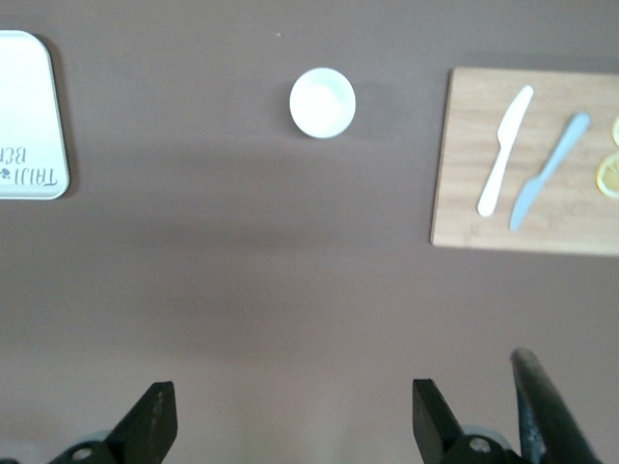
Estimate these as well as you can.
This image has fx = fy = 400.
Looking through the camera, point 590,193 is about 54.0cm away.
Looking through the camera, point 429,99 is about 53.5cm away.
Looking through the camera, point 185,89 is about 54.8cm away.
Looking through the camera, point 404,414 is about 65.7cm away.
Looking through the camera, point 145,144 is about 56.9cm away.
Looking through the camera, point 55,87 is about 55.5cm away.
